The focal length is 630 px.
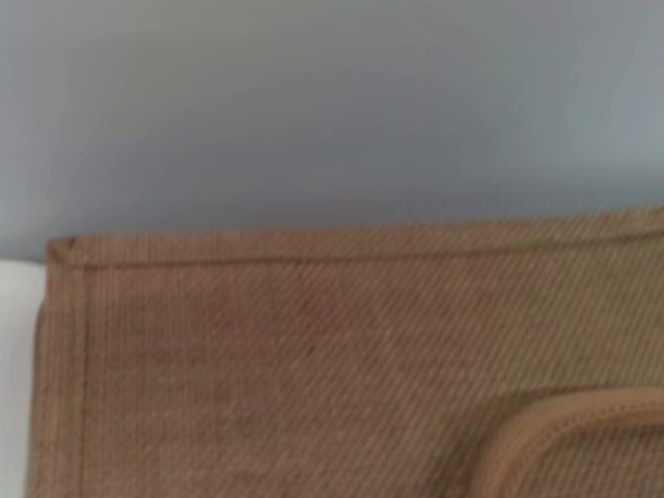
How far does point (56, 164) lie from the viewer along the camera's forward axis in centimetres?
22.6

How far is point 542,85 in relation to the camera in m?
0.234

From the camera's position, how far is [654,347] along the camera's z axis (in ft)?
0.764

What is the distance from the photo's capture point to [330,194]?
255 millimetres

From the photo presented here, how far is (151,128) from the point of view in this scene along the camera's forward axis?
8.72 inches

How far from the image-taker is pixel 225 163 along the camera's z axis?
237mm

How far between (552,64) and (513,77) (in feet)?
0.047

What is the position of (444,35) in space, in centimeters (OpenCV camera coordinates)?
(4.0, -7.3, 21.4)

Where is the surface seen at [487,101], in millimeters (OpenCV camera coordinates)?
(60, -56, 235)

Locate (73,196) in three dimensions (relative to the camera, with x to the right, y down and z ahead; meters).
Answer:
(-0.094, -0.021, 0.237)

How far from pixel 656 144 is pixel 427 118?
10.2cm

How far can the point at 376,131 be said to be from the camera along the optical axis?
0.778ft

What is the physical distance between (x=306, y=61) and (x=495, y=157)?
0.293 ft

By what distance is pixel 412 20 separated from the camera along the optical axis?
20.8 centimetres

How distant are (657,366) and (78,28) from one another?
0.226 metres

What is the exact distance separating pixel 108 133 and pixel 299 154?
6.8cm

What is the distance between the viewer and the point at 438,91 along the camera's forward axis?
0.229 meters

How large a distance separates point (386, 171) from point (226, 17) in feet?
0.285
